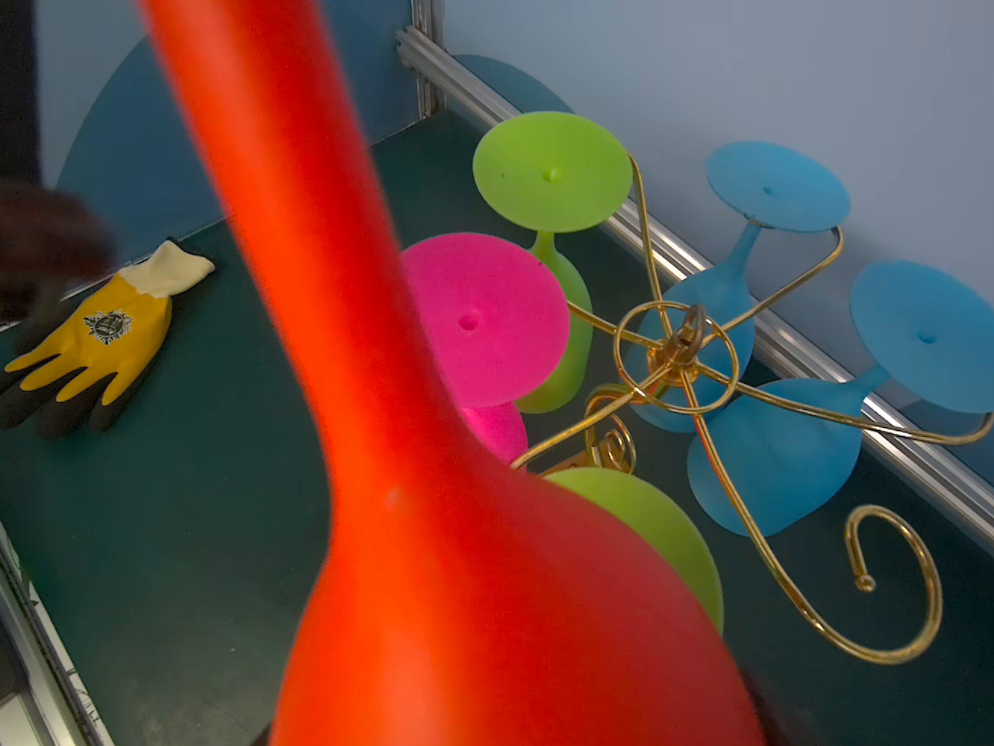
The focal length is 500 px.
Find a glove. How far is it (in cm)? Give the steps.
Position in the image: (77, 378)
Opposite edges: (36, 419), (161, 245)
Size in pixels = √((161 - 36)² + (419 - 245)²) = 214 px
True size ≈ 22.9 cm
Depth = focal length · true size / size in pixels = 500 · 22.9 / 214 = 53.5 cm
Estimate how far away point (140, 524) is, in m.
0.485
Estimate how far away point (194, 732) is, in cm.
41.4
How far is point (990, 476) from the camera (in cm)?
51.4
